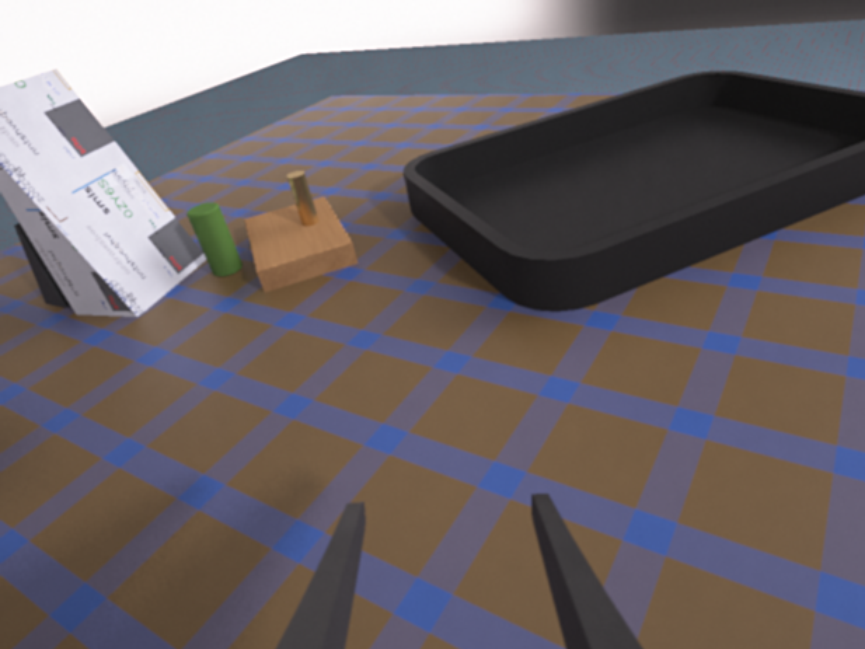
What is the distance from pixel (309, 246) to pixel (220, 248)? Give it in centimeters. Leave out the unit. 5
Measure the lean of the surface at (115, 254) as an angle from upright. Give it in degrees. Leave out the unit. 21
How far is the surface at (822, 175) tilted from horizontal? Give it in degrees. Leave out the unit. 90
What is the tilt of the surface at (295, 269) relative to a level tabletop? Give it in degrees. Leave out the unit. 90
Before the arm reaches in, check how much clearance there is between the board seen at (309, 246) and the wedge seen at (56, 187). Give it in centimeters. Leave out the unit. 3
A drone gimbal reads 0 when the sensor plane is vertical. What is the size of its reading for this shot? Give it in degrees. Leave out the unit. 34
